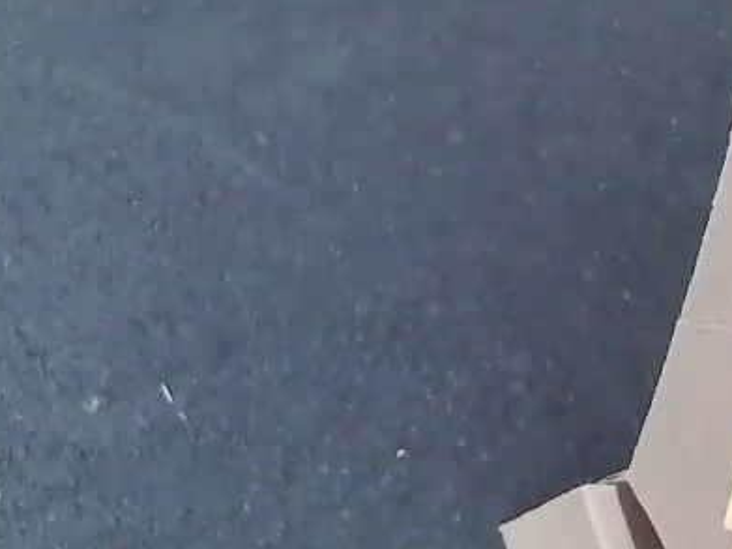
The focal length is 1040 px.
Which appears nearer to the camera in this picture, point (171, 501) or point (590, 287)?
point (171, 501)

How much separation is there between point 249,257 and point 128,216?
0.04 metres

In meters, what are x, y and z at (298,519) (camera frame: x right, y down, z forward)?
(-0.017, 0.061, 0.253)

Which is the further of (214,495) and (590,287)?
(590,287)

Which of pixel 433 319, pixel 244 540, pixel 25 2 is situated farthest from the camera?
pixel 25 2

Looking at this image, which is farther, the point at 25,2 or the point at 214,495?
the point at 25,2

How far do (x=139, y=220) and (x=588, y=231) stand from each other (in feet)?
0.41

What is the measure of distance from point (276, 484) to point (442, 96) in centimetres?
11.9

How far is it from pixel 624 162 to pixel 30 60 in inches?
7.00

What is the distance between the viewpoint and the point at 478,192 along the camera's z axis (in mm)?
284

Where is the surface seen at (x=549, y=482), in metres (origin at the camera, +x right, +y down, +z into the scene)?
(0.047, 0.054, 0.259)

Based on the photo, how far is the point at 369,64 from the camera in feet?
0.97

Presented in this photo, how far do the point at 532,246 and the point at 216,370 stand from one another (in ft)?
0.30

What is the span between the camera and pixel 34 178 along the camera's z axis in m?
0.28

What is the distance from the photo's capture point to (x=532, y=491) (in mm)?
258

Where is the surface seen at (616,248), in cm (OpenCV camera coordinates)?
(7.0, -0.7, 28.1)

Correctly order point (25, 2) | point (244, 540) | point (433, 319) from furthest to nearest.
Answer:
point (25, 2) > point (433, 319) > point (244, 540)

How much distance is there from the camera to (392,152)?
28.7 centimetres

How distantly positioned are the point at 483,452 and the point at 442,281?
47 mm

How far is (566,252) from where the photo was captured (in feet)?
0.92

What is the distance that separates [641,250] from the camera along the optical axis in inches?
11.08

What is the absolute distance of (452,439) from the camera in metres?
0.26

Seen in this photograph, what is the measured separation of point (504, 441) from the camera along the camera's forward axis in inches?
10.32
